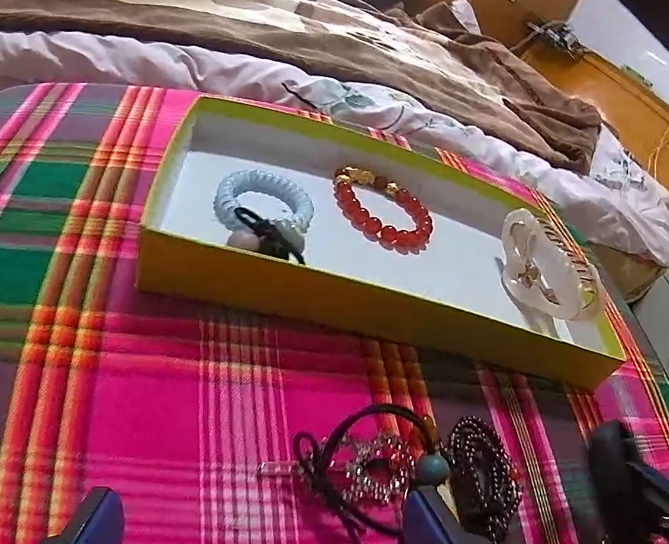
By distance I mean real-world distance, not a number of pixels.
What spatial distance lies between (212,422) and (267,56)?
640mm

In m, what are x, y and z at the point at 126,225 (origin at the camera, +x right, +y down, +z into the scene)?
(-0.099, -0.026, 0.201)

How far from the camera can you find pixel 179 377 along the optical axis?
153 millimetres

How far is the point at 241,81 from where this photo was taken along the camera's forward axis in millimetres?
574

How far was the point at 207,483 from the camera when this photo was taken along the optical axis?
0.421 ft

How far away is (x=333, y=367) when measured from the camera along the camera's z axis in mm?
184

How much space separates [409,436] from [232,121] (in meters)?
0.217

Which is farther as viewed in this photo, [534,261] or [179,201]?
[534,261]

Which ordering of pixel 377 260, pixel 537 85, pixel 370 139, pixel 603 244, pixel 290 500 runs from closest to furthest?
pixel 290 500 → pixel 377 260 → pixel 370 139 → pixel 603 244 → pixel 537 85

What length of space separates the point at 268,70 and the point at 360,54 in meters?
0.379

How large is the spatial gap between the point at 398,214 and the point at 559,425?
0.164m

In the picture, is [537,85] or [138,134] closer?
[138,134]

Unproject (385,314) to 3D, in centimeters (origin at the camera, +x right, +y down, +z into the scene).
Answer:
(2.2, 1.8, 19.3)

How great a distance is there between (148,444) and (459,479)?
12.1 cm

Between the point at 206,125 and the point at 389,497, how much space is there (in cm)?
23.9

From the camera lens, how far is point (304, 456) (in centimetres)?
14.0

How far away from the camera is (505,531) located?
14.4 centimetres

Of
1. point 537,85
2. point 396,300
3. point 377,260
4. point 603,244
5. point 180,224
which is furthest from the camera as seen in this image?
point 537,85

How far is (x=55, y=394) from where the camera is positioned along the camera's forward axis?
128 mm

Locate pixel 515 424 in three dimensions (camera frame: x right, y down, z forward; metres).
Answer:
(0.094, 0.072, 0.205)

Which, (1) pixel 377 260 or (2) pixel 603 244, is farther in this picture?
(2) pixel 603 244

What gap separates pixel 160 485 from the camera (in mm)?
121

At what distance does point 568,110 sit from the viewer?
129.2 cm
